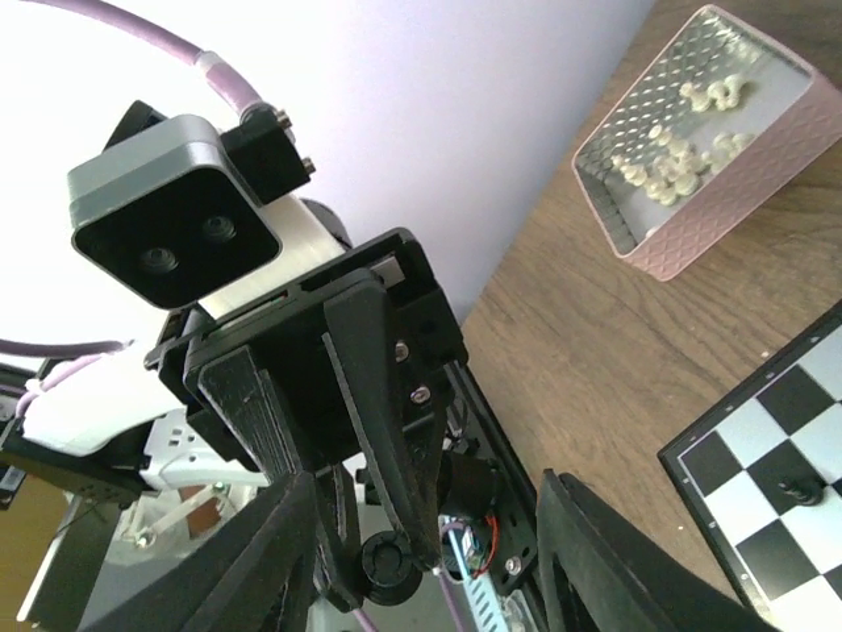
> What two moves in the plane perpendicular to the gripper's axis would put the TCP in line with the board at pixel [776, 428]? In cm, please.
To line the gripper up with the board at pixel [776, 428] in its own frame, it should move 20.6 cm to the right and 11.5 cm down.
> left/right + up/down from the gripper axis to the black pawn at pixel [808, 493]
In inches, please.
Move 8.1 in to the right and 5.1 in down.
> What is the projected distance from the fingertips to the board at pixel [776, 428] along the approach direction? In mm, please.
About 173 mm along the axis.
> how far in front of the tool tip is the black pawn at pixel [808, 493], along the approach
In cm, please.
The black pawn at pixel [808, 493]: 13.8 cm.
